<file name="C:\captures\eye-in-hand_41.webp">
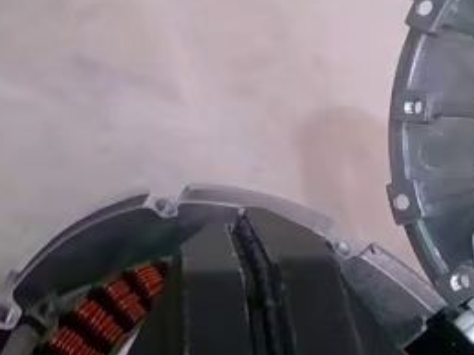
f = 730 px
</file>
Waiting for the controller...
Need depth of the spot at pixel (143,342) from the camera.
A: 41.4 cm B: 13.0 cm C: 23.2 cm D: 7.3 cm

D

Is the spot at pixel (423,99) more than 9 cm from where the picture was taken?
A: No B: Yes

B

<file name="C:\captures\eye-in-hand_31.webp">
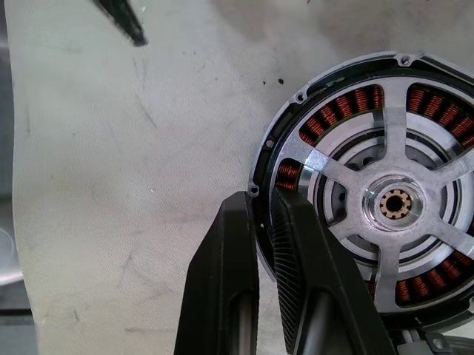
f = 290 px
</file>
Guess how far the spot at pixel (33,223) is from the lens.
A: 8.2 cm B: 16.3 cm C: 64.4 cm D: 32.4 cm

B

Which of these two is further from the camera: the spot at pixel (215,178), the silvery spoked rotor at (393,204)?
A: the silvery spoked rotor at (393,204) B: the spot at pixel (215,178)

B

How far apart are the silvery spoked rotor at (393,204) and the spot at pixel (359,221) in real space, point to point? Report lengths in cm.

1.3 cm

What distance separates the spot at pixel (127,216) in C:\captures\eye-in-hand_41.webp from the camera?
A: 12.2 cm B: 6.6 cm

A

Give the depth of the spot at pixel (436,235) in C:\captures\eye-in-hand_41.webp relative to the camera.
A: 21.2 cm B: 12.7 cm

B

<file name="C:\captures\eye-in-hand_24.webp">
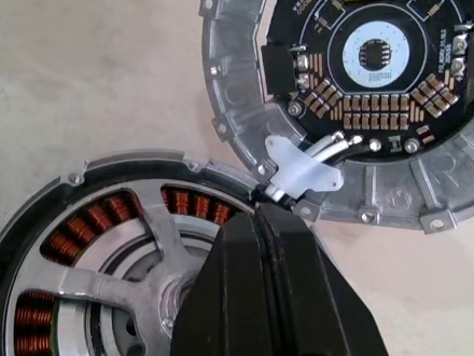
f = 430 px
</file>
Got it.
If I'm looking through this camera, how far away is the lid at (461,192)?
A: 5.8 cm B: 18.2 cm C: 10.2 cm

C

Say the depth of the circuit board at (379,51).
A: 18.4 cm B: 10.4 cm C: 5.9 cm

B

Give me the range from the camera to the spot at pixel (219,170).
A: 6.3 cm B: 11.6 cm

B

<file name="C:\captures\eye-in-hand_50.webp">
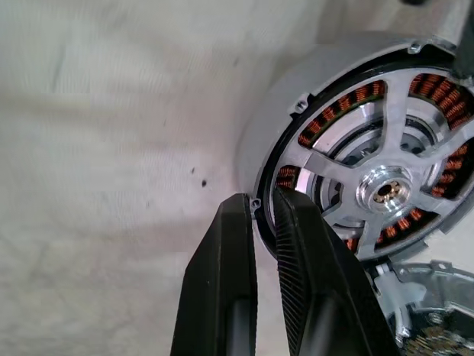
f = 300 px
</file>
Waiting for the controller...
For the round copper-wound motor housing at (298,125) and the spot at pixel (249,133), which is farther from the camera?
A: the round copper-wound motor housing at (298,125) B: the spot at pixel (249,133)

B

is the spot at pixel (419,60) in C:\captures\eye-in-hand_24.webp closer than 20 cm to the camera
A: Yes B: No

A

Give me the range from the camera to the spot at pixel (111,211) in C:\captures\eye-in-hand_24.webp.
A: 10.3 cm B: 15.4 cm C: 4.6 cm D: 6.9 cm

A

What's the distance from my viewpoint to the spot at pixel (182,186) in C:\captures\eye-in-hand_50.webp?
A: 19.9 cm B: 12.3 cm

B

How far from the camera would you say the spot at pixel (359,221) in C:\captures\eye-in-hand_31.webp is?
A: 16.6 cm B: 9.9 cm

B

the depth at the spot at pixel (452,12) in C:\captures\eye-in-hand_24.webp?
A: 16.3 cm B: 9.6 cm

B

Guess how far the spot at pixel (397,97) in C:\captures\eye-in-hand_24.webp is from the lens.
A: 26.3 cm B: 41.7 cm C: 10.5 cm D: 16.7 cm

C

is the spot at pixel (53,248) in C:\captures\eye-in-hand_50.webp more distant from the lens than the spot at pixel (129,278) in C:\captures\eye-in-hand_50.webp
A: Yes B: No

B

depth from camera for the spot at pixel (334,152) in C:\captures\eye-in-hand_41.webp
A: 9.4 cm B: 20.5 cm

B

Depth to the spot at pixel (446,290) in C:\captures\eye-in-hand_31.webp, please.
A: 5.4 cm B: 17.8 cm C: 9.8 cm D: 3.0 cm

C

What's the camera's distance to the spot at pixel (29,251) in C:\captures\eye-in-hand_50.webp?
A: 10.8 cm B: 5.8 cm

A

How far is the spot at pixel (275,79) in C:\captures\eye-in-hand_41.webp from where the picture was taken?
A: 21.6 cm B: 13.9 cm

A

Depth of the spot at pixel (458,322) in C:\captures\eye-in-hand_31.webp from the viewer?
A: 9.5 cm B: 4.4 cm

A

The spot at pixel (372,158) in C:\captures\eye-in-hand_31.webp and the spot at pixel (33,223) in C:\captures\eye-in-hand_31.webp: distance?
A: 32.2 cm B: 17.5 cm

B

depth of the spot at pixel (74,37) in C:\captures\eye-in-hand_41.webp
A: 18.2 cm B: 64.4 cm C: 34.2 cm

A

